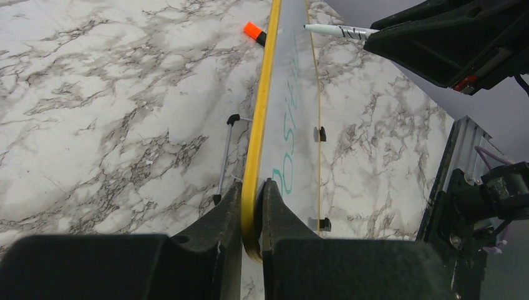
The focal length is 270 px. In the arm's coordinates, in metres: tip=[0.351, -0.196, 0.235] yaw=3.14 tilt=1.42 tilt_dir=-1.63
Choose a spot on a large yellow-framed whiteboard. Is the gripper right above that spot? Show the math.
Large yellow-framed whiteboard: pixel (283, 148)
Going straight down, the gripper lands at: (253, 187)
Offset right in the picture ≈ 0.027 m
Offset up in the picture ≈ 0.042 m
Picture right, in the arm's axes = (cos(yaw), sin(yaw)) = (cos(3.14), sin(3.14)) = (-1.000, 0.002)
Picture up, in the arm's axes = (-sin(yaw), cos(yaw)) = (-0.002, -1.000)
Move = offset right × picture right + offset up × picture up = 0.027 × (-1.000, 0.002) + 0.042 × (-0.002, -1.000) = (-0.027, -0.042) m
New position = tip + move = (0.351, -0.196) + (-0.027, -0.042) = (0.324, -0.238) m
Distance to move = √((-0.027)² + (-0.042)²) = 0.050 m
Lined up (within 0.02 m)? 0.050 ≥ 0.02, so no
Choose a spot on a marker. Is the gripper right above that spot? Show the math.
Marker: pixel (351, 32)
Going straight down, the gripper lands at: (253, 187)
Offset right in the picture ≈ 0.086 m
Offset up in the picture ≈ 0.159 m
Picture right, in the arm's axes = (cos(yaw), sin(yaw)) = (cos(3.14), sin(3.14)) = (-1.000, 0.002)
Picture up, in the arm's axes = (-sin(yaw), cos(yaw)) = (-0.002, -1.000)
Move = offset right × picture right + offset up × picture up = 0.086 × (-1.000, 0.002) + 0.159 × (-0.002, -1.000) = (-0.086, -0.159) m
New position = tip + move = (0.351, -0.196) + (-0.086, -0.159) = (0.265, -0.355) m
Distance to move = √((-0.086)² + (-0.159)²) = 0.181 m
Lined up (within 0.02 m)? 0.181 ≥ 0.02, so no
